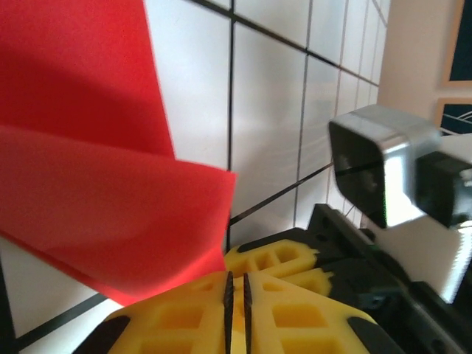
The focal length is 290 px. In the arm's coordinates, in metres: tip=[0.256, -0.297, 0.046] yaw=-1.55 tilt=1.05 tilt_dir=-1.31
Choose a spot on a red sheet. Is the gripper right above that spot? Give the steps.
Red sheet: pixel (99, 199)
Spot straight below the gripper: (168, 259)
Gap right in the picture ≈ -0.024 m
Gap up in the picture ≈ 0.031 m
Picture right, in the arm's axes = (cos(yaw), sin(yaw)) = (cos(-1.55), sin(-1.55)) = (0.021, -1.000)
Picture up, in the arm's axes = (-sin(yaw), cos(yaw)) = (1.000, 0.021)
Move = gap right × picture right + gap up × picture up = -0.024 × (0.021, -1.000) + 0.031 × (1.000, 0.021) = (0.030, 0.025) m
Target = tip + move = (0.256, -0.297) + (0.030, 0.025) = (0.286, -0.272) m
Length of the move = √(0.030² + 0.025²) = 0.039 m
Lined up (within 0.02 m)? 0.039 ≥ 0.02, so no
